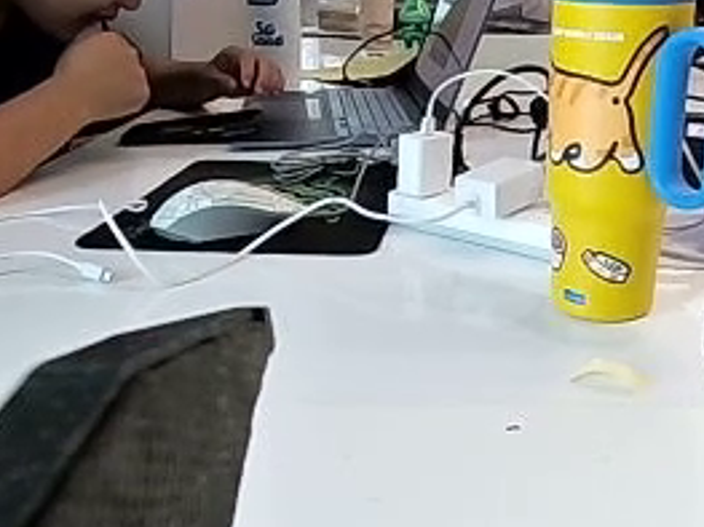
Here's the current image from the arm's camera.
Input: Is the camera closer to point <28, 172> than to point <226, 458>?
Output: No
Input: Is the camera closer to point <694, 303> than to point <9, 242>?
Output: Yes
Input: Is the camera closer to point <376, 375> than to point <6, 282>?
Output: Yes
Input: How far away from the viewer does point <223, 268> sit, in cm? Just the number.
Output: 61.1
